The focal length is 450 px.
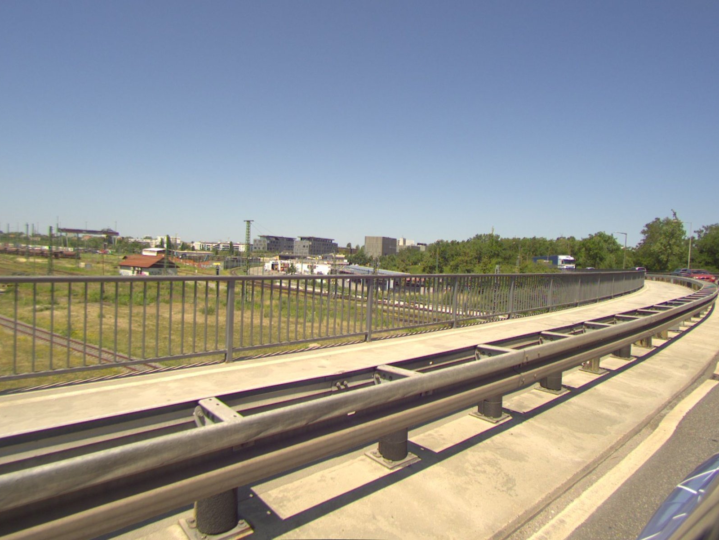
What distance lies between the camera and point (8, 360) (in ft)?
110

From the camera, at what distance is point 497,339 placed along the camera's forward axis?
24.7 ft

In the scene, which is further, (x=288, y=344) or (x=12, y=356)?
(x=288, y=344)

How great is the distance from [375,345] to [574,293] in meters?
34.6

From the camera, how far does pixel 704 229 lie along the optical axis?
270 ft

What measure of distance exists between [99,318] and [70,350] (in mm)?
17470

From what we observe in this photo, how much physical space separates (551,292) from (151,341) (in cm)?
4017

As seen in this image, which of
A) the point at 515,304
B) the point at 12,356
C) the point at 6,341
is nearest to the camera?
the point at 515,304

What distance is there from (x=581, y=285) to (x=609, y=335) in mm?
9160

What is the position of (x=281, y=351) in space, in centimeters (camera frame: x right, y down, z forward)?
(-751, 747, 4234)

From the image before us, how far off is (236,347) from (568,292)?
3550 cm

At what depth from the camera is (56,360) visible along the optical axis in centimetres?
3412

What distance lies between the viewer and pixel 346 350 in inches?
1749

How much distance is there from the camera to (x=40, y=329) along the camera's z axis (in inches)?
1907

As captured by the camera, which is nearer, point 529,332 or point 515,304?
point 529,332

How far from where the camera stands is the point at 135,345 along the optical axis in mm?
41335

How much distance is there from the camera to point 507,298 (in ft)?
32.8

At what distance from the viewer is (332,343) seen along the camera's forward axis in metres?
46.9

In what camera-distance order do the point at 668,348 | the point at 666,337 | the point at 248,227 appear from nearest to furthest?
the point at 668,348, the point at 666,337, the point at 248,227

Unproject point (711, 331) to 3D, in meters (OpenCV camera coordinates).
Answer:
(7.48, 1.25, 10.00)

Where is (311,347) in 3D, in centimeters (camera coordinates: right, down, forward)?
(-468, 713, 4285)

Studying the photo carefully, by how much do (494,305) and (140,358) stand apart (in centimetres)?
3647

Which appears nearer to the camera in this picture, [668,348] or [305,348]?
[668,348]
